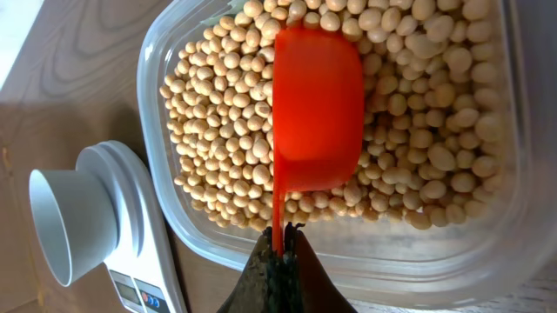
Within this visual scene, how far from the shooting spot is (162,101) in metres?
0.149

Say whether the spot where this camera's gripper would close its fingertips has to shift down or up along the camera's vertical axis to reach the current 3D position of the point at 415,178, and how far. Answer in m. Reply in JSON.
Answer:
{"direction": "up", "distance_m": 0.026}

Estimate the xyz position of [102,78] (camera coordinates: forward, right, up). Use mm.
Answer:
(342, -212, 93)

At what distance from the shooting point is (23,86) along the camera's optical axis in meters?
0.581

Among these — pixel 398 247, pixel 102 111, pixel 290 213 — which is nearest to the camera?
pixel 290 213

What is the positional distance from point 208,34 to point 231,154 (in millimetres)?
56

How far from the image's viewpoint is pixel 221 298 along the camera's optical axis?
260mm

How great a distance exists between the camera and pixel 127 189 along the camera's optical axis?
274 mm

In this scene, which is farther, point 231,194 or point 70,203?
point 70,203

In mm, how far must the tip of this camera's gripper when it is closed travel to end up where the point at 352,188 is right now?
44

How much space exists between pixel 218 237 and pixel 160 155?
0.054 metres

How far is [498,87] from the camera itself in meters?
0.078

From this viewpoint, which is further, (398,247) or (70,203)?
(70,203)

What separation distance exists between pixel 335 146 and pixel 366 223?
0.081 m

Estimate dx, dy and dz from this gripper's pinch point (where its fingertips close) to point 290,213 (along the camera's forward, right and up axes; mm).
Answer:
(32, 7, 9)

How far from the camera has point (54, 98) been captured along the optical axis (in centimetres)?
47.1

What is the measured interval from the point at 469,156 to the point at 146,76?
142 mm

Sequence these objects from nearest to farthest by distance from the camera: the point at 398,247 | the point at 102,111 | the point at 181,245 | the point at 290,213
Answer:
the point at 290,213 → the point at 398,247 → the point at 181,245 → the point at 102,111

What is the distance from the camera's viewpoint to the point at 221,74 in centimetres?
13.2

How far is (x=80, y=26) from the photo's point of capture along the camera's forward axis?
0.357 meters

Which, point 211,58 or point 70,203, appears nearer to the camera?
point 211,58

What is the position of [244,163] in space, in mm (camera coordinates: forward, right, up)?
(135, -15, -4)

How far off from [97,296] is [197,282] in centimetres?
35.2

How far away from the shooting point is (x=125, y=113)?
1.041ft

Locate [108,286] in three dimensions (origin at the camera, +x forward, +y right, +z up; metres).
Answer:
(0.458, -0.274, -0.216)

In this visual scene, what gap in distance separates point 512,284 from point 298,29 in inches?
5.47

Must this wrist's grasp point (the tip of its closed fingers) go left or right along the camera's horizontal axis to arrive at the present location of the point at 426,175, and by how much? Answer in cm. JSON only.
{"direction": "right", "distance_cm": 5.2}
